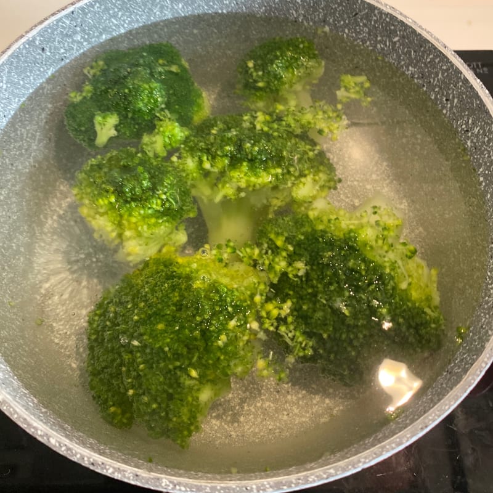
Question: How far away does the broccoli floret at pixel x=348, y=288 sit from the point where this was shot in centimetres?
Answer: around 27.6cm

Question: Estimate the distance between the camera and the broccoli stem at pixel x=231, y=219. Use centimetres.
Answer: around 30.4cm

Question: Give me the range from the camera to pixel x=154, y=386. Use centimetres.
Answer: around 26.6cm

Question: what is distance of pixel x=425, y=318 to the camera
Use centimetres.
Answer: around 27.9cm

Question: What's the range from the camera to pixel x=284, y=325 in centimetres?
Answer: around 28.2cm

Question: How far is it from the broccoli stem at pixel x=231, y=219 over to the broccoli floret at pixel x=348, y=288 in centimetres?
Answer: around 6.0cm

Question: How far off is pixel x=87, y=376 from whoever took this picture in centimetres?
Answer: around 28.8cm

